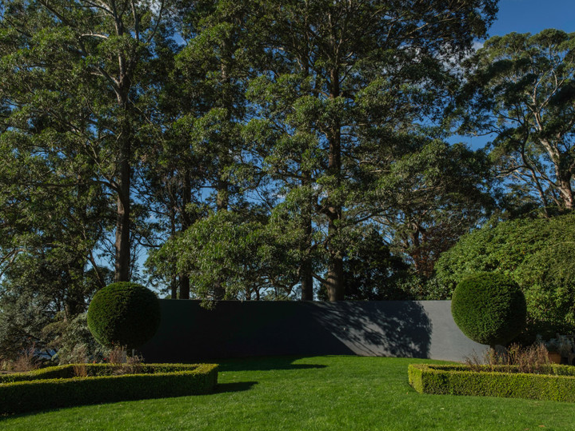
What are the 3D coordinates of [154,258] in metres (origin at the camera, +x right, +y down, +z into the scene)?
(-4.37, 1.43, 15.10)

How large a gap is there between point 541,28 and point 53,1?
22160 mm

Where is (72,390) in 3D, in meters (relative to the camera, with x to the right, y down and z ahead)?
(-3.53, 2.88, 7.60)

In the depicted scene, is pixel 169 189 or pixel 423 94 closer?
pixel 423 94

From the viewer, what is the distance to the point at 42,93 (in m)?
14.5

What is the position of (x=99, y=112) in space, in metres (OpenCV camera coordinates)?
(-6.40, -3.53, 15.69)

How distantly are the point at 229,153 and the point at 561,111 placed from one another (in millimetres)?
16006

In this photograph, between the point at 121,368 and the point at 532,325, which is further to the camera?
the point at 532,325

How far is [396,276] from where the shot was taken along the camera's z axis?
17073 mm

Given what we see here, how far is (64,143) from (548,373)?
15.1 m

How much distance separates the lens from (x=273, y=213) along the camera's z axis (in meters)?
13.7

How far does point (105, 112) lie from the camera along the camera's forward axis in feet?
52.3

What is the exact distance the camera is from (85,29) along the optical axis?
731 inches

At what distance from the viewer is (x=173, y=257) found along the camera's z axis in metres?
15.0

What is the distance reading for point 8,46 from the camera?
53.7 feet

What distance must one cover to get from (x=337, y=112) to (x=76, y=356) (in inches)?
391

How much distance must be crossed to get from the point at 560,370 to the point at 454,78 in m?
12.4

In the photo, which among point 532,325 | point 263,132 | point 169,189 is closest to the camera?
point 532,325

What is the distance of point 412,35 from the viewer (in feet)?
57.2

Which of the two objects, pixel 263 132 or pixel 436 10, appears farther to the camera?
pixel 436 10

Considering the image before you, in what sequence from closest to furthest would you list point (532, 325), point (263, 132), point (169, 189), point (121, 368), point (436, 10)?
point (121, 368) < point (532, 325) < point (263, 132) < point (436, 10) < point (169, 189)

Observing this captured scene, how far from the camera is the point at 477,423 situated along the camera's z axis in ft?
18.3

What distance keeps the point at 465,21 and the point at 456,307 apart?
11.8m
